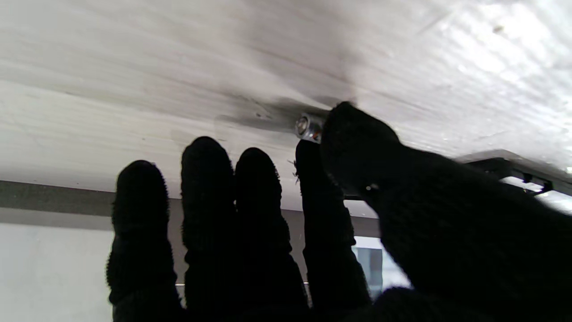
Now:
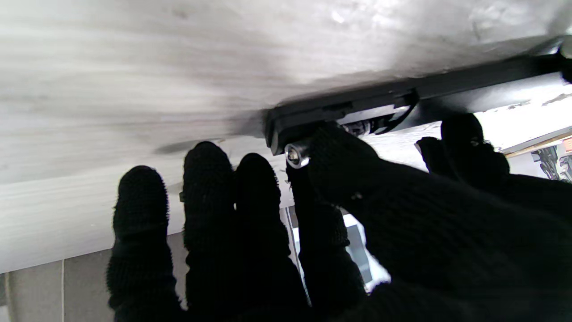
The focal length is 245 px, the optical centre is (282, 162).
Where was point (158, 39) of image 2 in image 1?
[436, 149]
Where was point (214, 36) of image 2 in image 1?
[454, 152]
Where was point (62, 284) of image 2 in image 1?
hidden
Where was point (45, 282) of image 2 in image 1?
hidden
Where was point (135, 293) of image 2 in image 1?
on the gripper
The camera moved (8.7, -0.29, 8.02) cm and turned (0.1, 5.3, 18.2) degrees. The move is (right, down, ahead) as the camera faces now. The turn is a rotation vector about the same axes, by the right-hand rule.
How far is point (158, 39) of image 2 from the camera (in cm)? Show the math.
Same point in image 1: (436, 149)
Lens distortion: small
Corrected for the turn = (436, 149) rotated by (-0.1, -5.3, -18.2) degrees = (395, 108)
Disparity in x = 395 - 158 = 237 px
Pixels from centre = 395 - 282 = 113 px
Depth = (focal length × move right - pixels from centre × move ahead) / disparity = (245 × 8.7 - 113 × 8.02) / 237 = (2131.5 - 906.26) / 237 = 1225.24 / 237 = 5.2 cm
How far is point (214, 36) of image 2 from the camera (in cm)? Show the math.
Same point in image 1: (454, 152)
Lens distortion: small
Corrected for the turn = (454, 152) rotated by (-0.1, -5.3, -18.2) degrees = (412, 106)
Disparity in x = 412 - 214 = 198 px
Pixels from centre = 412 - 282 = 130 px
Depth = (focal length × move right - pixels from centre × move ahead) / disparity = (245 × 8.7 - 130 × 8.02) / 198 = (2131.5 - 1042.6) / 198 = 1088.9 / 198 = 5.5 cm
